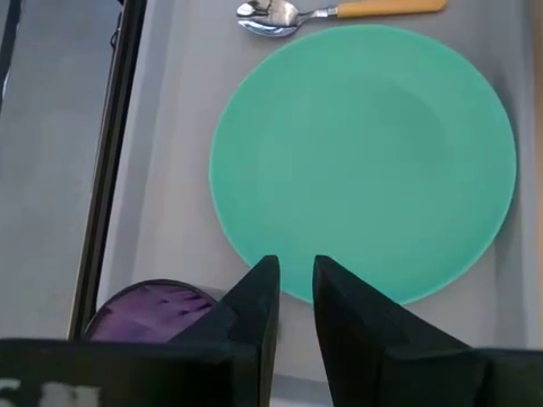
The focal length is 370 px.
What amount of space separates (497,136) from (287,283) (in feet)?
0.672

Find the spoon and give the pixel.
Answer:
(329, 14)

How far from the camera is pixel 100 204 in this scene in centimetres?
36.1

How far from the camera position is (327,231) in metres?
0.318

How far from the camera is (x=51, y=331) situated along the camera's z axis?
131.0cm

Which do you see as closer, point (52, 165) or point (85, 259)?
point (85, 259)

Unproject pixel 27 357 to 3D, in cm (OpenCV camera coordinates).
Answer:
(-2.4, 1.5, 3.4)

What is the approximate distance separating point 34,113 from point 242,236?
5.274 ft

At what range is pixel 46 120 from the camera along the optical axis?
1499 millimetres

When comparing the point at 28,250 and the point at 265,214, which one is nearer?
the point at 265,214

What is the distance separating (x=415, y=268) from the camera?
292 millimetres

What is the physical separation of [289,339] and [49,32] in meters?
1.849

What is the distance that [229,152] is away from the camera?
1.129 feet

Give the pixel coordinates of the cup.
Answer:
(148, 310)

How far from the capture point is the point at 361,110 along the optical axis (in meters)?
0.336

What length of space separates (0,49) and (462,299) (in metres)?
2.083

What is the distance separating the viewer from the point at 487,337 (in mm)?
282

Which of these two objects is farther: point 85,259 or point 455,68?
point 85,259

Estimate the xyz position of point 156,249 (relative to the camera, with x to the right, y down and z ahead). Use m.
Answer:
(-0.112, 0.045, 0.353)
